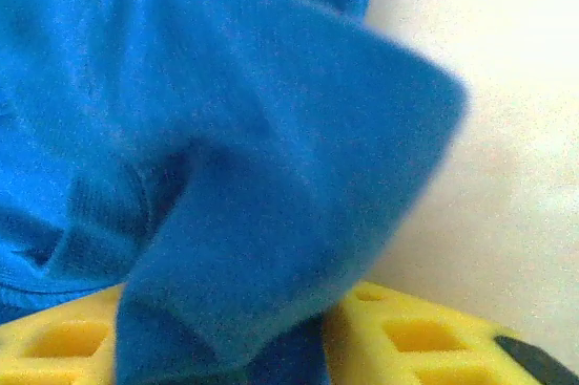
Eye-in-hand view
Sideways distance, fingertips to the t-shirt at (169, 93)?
1.5 cm to the left, approximately.
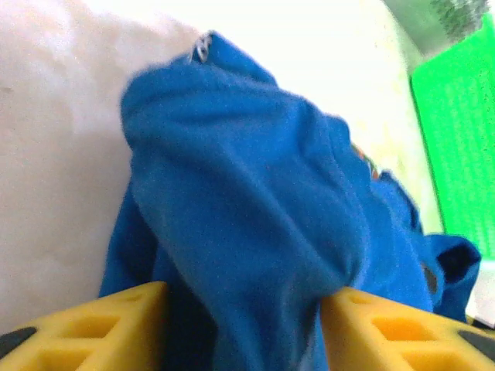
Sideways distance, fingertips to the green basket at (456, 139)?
28.1 cm to the right, approximately.
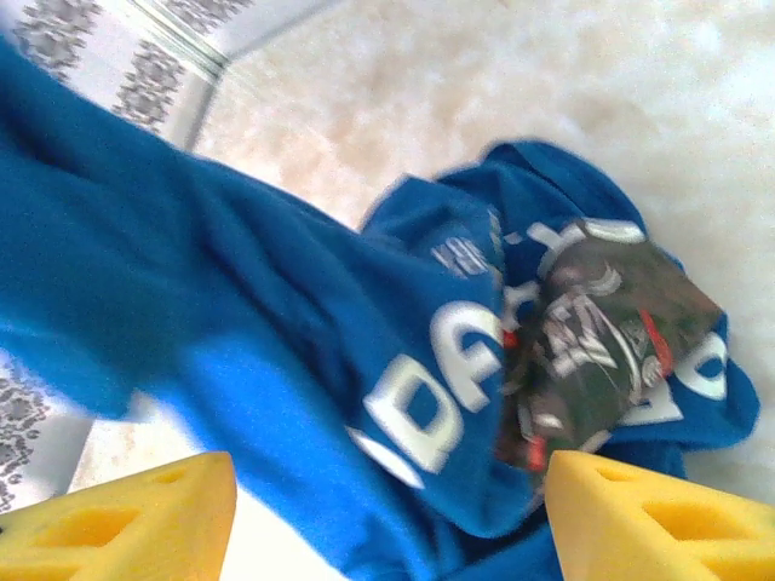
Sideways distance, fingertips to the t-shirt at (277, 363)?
3.0 cm to the left, approximately.
